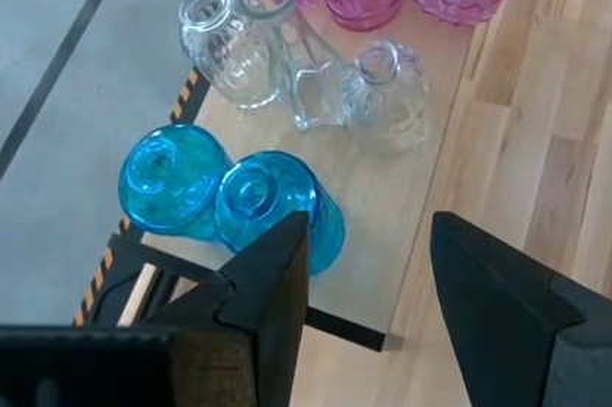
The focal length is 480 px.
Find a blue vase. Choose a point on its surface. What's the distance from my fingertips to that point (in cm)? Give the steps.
Where the fingertips would meet: pixel (377, 233), depth ≈ 11.0 cm
Blue vase: pixel (177, 162), depth ≈ 27.7 cm
Ahead = object depth − fingertip depth = 27.7 − 11.0 = 16.7 cm
Right of the fingertips ≈ -10.1 cm
Down from the fingertips ≈ -1.2 cm
Total distance = √(ahead² + right² + down²) = √(16.7² + (-10.1)² + (-1.2)²) = 19.6 cm
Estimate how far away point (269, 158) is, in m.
0.264
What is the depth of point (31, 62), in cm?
183.2
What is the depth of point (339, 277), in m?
0.320
